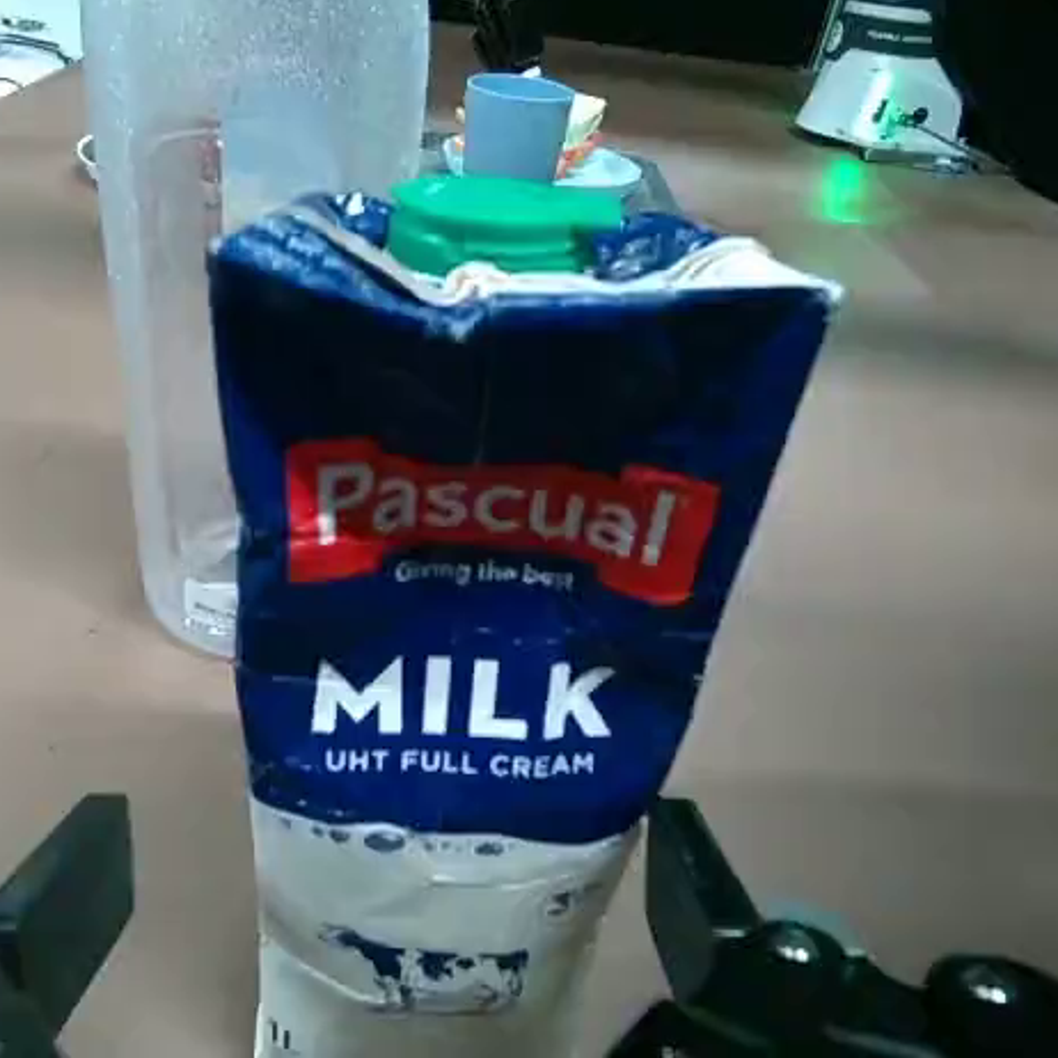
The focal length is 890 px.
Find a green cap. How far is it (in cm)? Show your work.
Position in the image: (449, 220)
Edges: (390, 225), (619, 225)
Size in the image = 619 - 390 = 229 px
Real size ≈ 3.3 cm
Distance from the camera = focal length × real size / size in the image = 890 × 3.3 / 229 = 12.8 cm
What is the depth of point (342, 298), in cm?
9.5
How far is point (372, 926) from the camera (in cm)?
15.3
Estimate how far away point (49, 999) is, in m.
0.112
